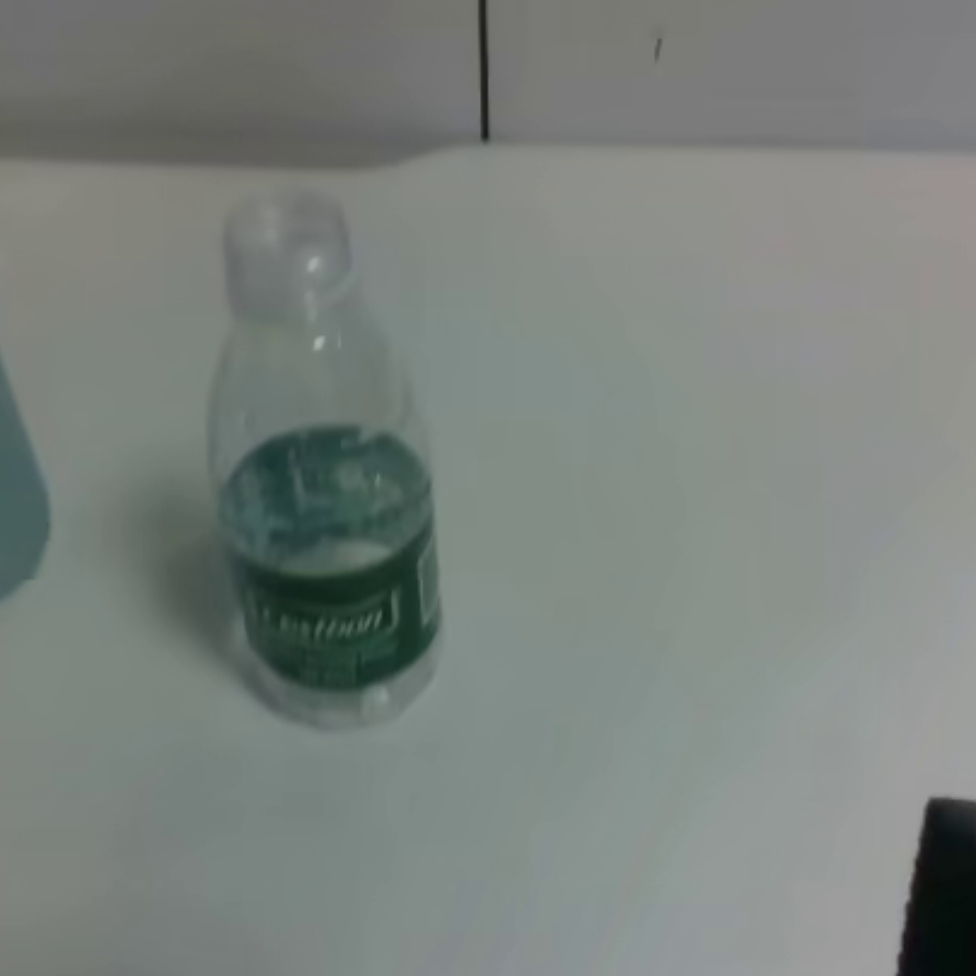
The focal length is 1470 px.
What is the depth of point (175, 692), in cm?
46.5
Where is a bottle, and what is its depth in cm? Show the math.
Pixel: (322, 477)
Edges: (210, 469), (427, 450)
Size in pixels = √((427 - 210)² + (469 - 450)²) = 218 px
Physical size ≈ 5.6 cm
Depth = focal length · physical size / size in pixels = 1470 · 5.6 / 218 = 37.8 cm
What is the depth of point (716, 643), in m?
0.469
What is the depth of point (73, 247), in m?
0.636
